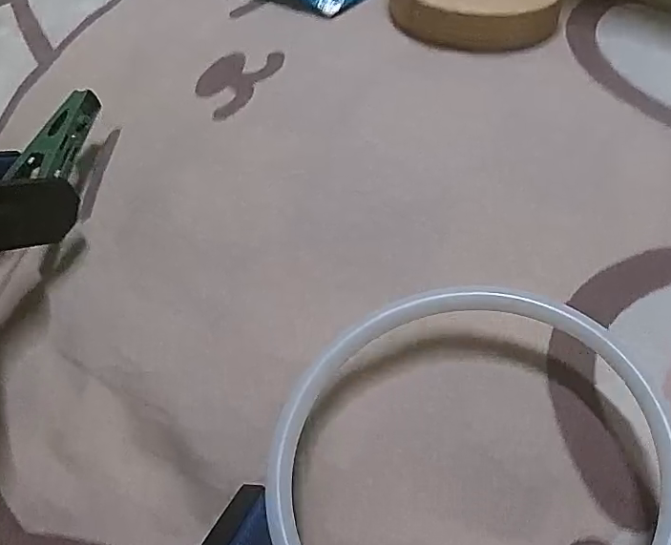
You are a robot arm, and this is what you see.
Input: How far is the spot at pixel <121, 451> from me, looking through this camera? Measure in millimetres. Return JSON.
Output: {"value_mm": 129}
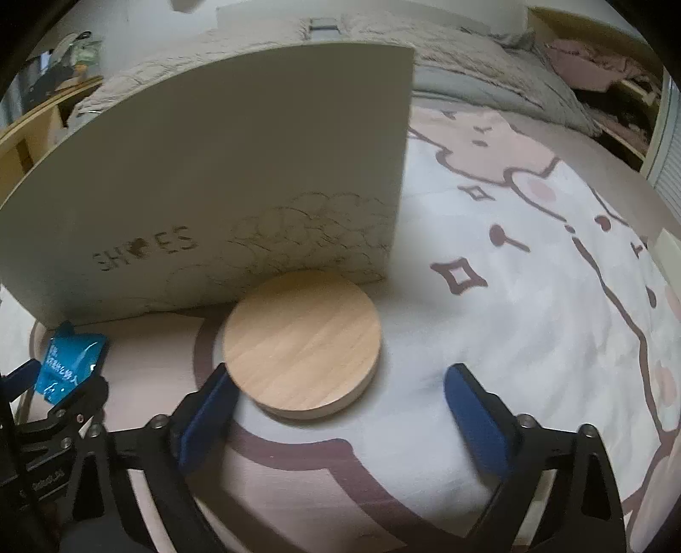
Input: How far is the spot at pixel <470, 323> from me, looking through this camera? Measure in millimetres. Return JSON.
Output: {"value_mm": 117}
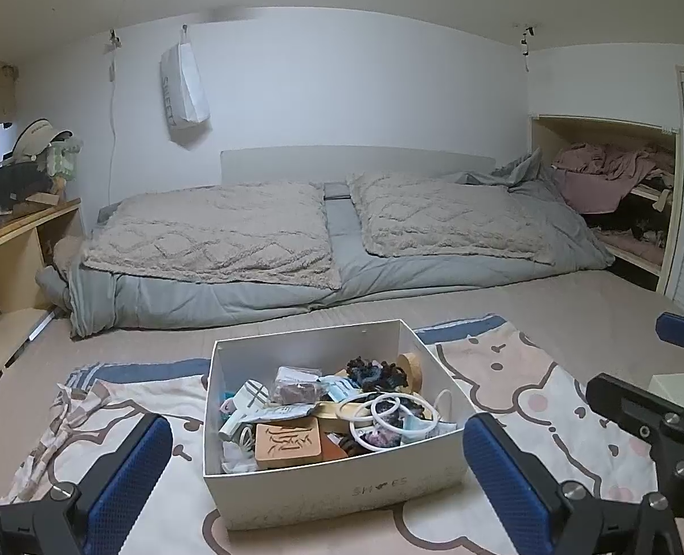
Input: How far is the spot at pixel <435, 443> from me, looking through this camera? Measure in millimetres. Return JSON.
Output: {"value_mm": 321}
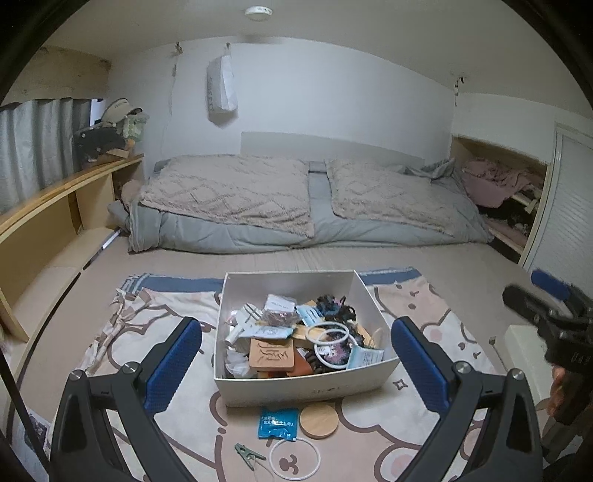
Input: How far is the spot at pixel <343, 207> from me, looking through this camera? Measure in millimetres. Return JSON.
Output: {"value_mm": 923}
